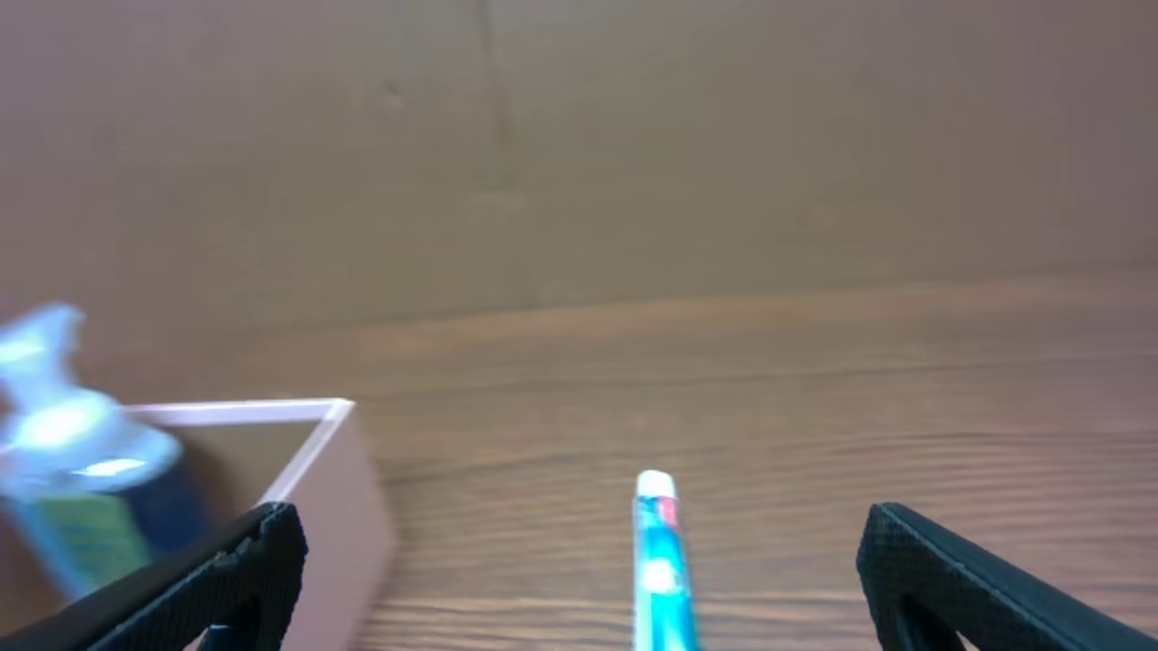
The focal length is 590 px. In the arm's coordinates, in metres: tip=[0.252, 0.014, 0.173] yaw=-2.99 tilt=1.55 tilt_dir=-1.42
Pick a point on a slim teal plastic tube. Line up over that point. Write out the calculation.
Slim teal plastic tube: pixel (664, 621)
Spot straight below the gripper: below the image
Gap right in the image ≈ 0.021 m
Gap up in the image ≈ 0.111 m
Image right, in the arm's axes = (cos(yaw), sin(yaw)) = (cos(-2.99), sin(-2.99)) = (-0.989, -0.151)
Image up, in the arm's axes = (-sin(yaw), cos(yaw)) = (0.151, -0.989)
Move = gap right * image right + gap up * image up = 0.021 * (-0.989, -0.151) + 0.111 * (0.151, -0.989) = (-0.004, -0.113) m
Goal = tip + move = (0.252, 0.014) + (-0.004, -0.113) = (0.248, -0.099) m
Length of the move = sqrt((-0.004)^2 + (-0.113)^2) = 0.113 m
Lined up before the move (within 0.02 m)? 0.113 >= 0.02, so no
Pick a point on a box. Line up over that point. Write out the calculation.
Box: pixel (275, 451)
Spot straight below the gripper: below the image
Gap right in the image ≈ -0.185 m
Gap up in the image ≈ 0.193 m
Image right, in the arm's axes = (cos(yaw), sin(yaw)) = (cos(-2.99), sin(-2.99)) = (-0.989, -0.151)
Image up, in the arm's axes = (-sin(yaw), cos(yaw)) = (0.151, -0.989)
Move = gap right * image right + gap up * image up = -0.185 * (-0.989, -0.151) + 0.193 * (0.151, -0.989) = (0.212, -0.163) m
Goal = tip + move = (0.252, 0.014) + (0.212, -0.163) = (0.464, -0.149) m
Length of the move = sqrt(0.212^2 + (-0.163)^2) = 0.267 m
Lined up before the move (within 0.02 m)? 0.267 >= 0.02, so no
